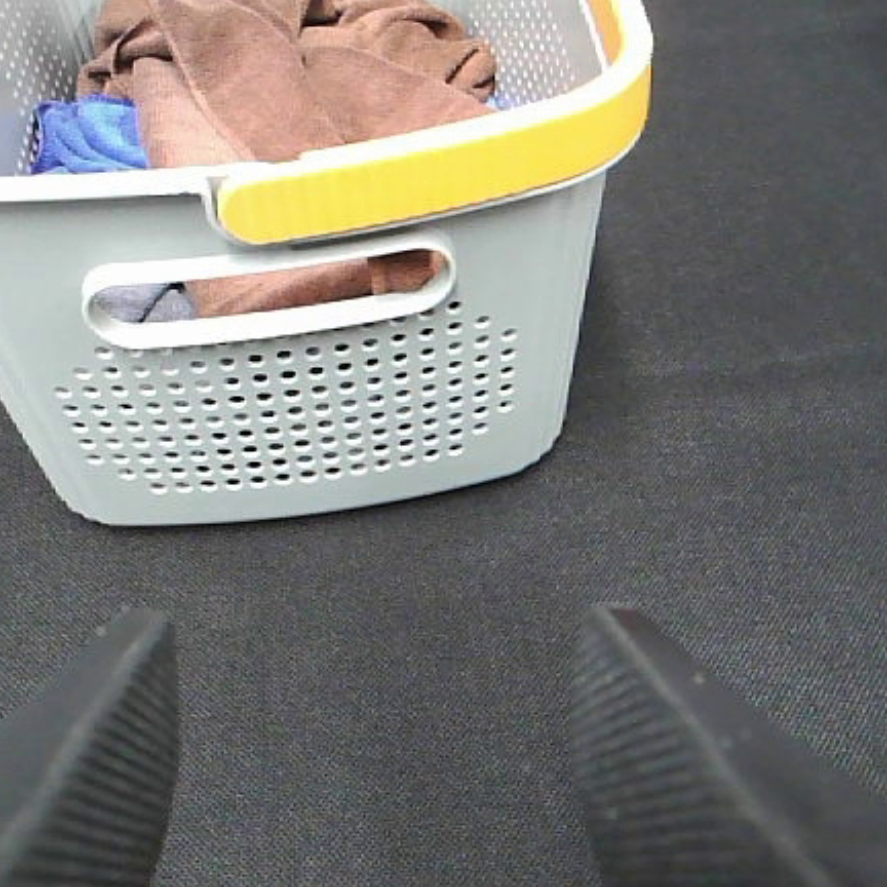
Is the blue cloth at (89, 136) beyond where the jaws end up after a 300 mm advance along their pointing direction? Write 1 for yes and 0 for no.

1

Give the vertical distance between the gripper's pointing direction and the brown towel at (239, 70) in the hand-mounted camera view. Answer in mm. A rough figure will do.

up: 53

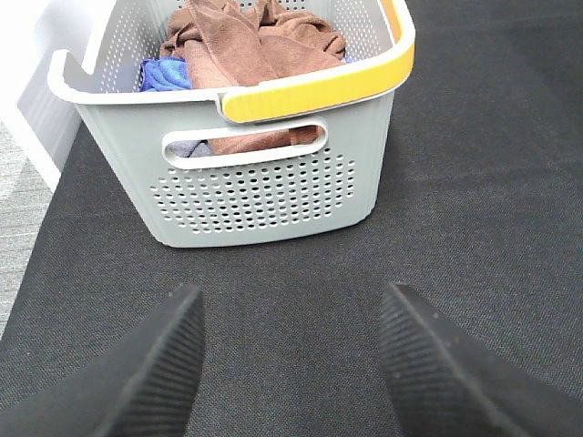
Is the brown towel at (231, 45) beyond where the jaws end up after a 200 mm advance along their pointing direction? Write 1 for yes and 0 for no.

1

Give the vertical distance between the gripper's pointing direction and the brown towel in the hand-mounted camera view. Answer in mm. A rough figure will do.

up: 53

